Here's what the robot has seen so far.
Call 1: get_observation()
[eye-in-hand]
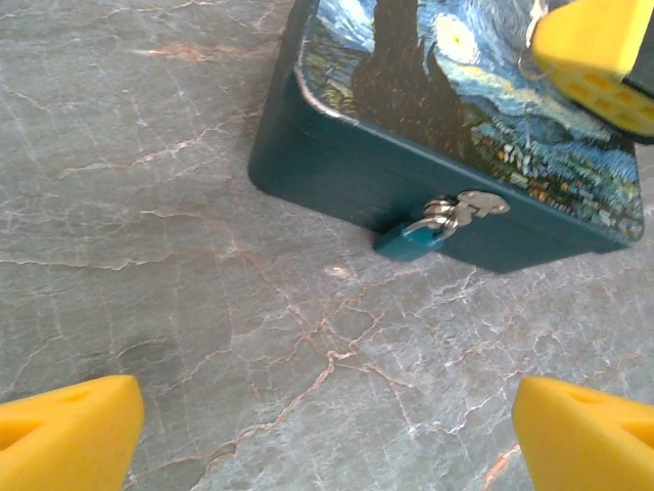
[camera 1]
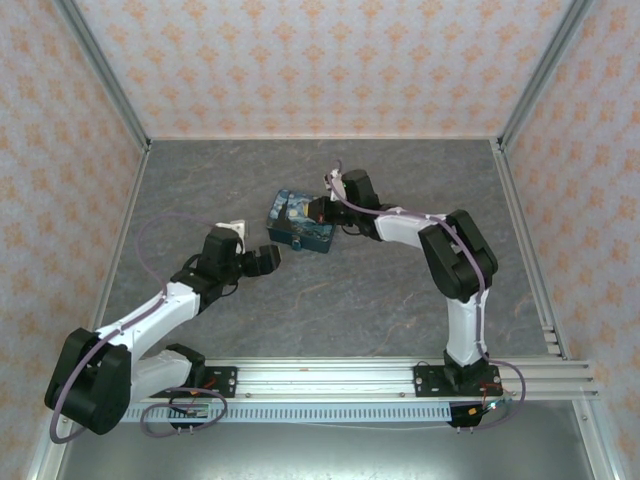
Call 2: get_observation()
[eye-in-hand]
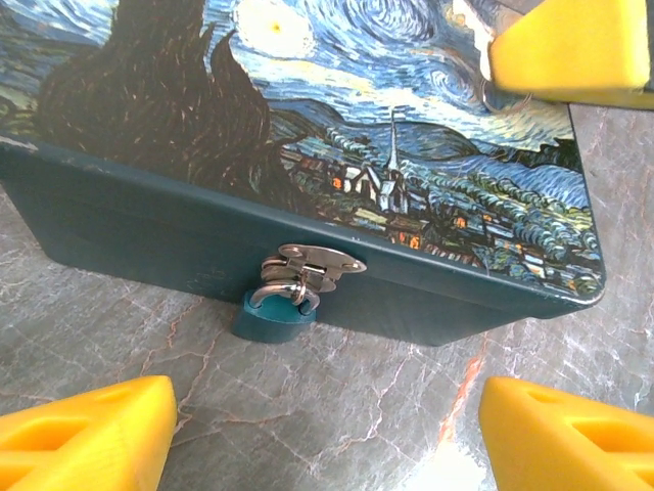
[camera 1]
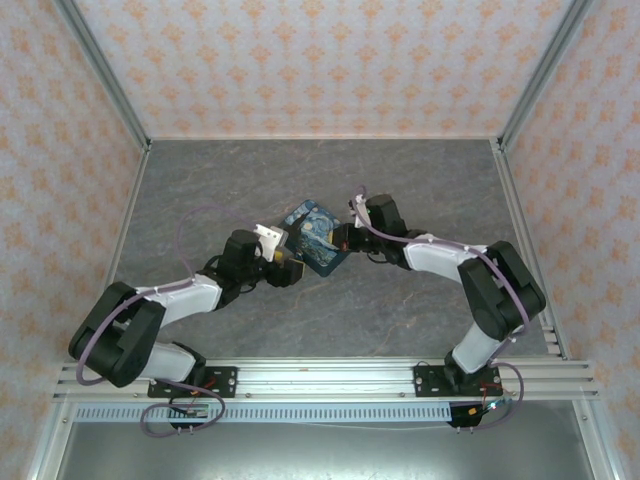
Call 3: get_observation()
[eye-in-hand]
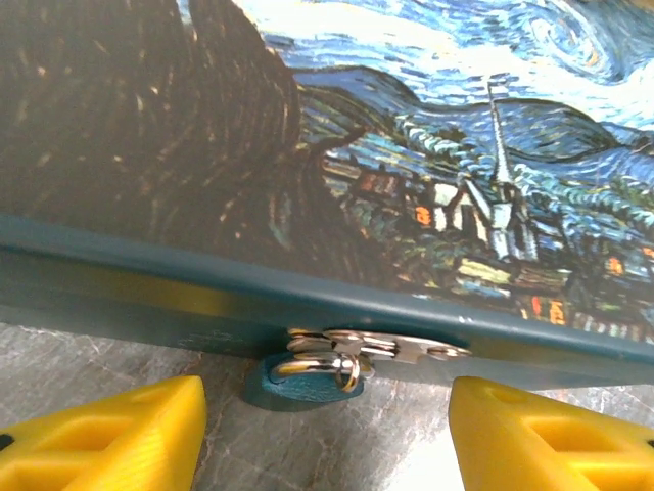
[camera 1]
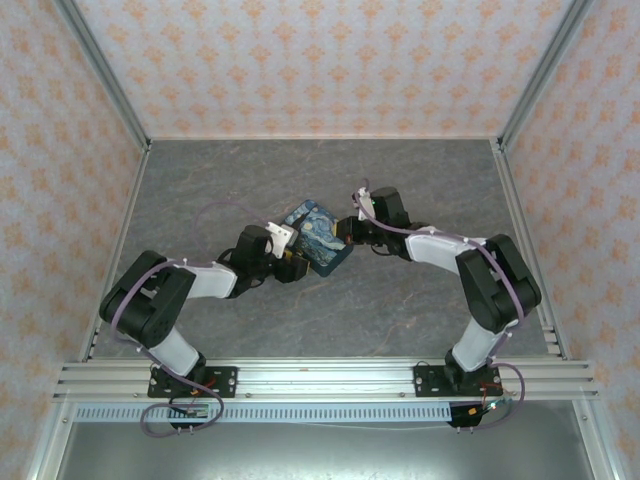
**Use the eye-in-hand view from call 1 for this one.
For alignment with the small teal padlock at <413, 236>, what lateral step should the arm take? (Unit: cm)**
4.0 right

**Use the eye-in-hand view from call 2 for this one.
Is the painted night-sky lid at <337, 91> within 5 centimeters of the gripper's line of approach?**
no

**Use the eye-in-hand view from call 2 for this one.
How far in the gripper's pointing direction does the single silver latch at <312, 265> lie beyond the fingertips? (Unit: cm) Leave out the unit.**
2.2

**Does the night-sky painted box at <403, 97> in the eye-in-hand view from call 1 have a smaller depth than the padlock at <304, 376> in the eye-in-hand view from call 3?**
no

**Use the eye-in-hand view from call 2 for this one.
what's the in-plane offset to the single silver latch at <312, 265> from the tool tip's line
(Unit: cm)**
0.4 left; 2.2 up

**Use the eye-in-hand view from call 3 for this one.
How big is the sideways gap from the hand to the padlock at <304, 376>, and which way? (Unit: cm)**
0.4 left

